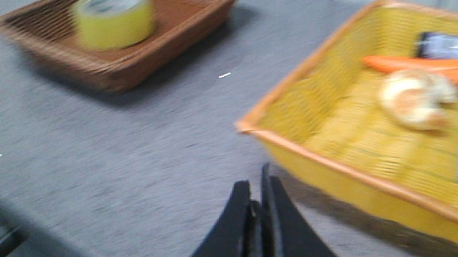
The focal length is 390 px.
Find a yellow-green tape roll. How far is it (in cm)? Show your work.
Pixel: (113, 18)
Endpoints: (74, 26), (153, 12)
Size in the image = √((153 - 74)² + (26 - 12)²) = 80 px
Physical size ≈ 11.6 cm
Distance = focal length × physical size / size in the image = 390 × 11.6 / 80 = 56.5 cm
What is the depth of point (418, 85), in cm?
44.5
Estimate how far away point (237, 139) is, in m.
0.452
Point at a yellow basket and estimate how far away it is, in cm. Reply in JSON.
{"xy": [321, 124], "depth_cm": 45.3}
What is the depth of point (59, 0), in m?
0.612
